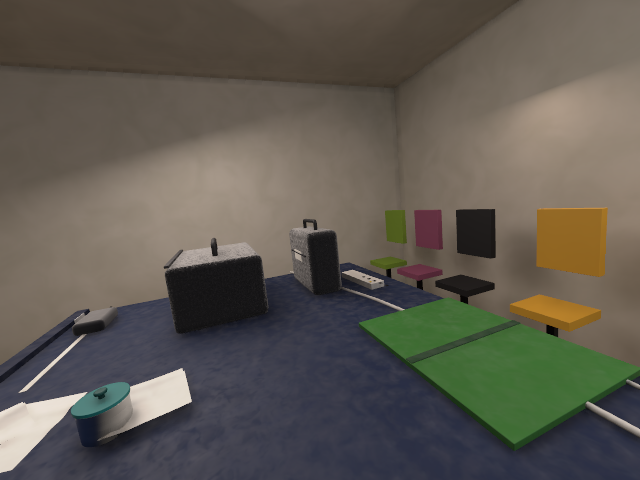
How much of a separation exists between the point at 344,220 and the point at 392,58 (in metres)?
1.744

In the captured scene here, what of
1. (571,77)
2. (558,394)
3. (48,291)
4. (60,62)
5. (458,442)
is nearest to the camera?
(458,442)

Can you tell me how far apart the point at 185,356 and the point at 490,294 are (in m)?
2.641

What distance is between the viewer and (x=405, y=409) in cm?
65.8

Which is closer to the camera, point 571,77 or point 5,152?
point 571,77

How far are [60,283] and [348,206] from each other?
2941 millimetres

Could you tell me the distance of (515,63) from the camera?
208.5 cm

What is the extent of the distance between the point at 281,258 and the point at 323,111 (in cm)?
176.5

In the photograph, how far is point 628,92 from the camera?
1560mm

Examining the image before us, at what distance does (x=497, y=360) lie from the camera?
0.776 meters

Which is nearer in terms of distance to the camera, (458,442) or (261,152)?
(458,442)

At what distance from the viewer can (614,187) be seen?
5.484ft

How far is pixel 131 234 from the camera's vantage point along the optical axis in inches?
100.87

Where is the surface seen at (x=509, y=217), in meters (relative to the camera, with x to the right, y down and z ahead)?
(1.614, -0.192, 2.299)

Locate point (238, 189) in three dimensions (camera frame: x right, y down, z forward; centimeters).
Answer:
(-86.6, -53.7, 286.7)

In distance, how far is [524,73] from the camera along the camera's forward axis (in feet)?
6.686

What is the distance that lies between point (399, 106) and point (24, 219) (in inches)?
155.38

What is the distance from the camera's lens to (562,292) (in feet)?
6.607

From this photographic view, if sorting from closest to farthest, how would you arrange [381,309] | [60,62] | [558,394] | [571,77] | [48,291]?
[558,394], [381,309], [571,77], [60,62], [48,291]

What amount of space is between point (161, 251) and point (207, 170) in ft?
3.037

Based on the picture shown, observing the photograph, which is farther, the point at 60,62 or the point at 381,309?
the point at 60,62

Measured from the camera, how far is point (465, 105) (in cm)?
252.9

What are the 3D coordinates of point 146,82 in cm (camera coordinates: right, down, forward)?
(-160.1, -145.4, 249.0)
